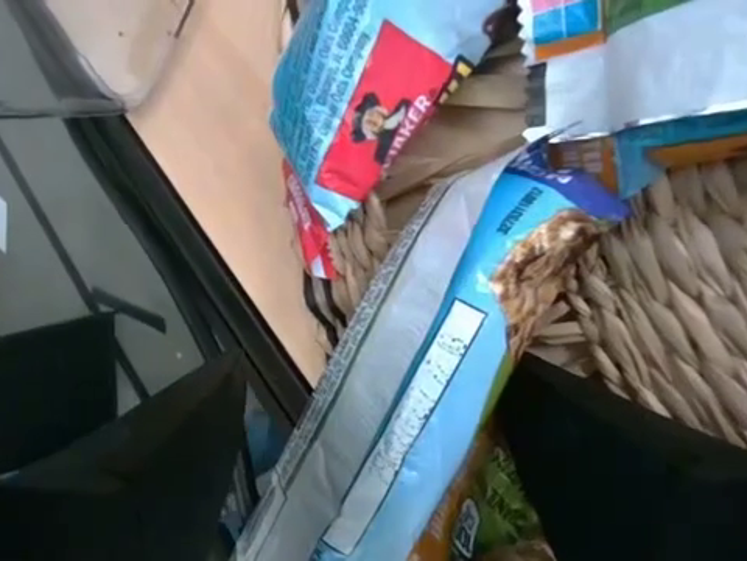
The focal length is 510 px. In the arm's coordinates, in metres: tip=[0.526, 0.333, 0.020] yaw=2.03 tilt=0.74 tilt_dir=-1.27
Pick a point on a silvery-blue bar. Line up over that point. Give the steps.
Silvery-blue bar: pixel (403, 413)
Where the gripper would land: (372, 367)
Error right in the image: about 0.022 m
Error up in the image: about 0.006 m (measured in the arm's xy plane; from this camera angle, the point appears below the landing spot)
Image right, in the arm's axes = (cos(yaw), sin(yaw)) = (cos(2.03), sin(2.03)) = (-0.443, 0.896)
Image up, in the arm's axes = (-sin(yaw), cos(yaw)) = (-0.896, -0.443)
Move = error right * image right + error up * image up = 0.022 * (-0.443, 0.896) + 0.006 * (-0.896, -0.443) = (-0.015, 0.017) m
Goal = tip + move = (0.526, 0.333) + (-0.015, 0.017) = (0.511, 0.350) m
Length of the move = sqrt((-0.015)^2 + 0.017^2) = 0.023 m
Lined up before moving (within 0.02 m)? 0.023 >= 0.02, so no
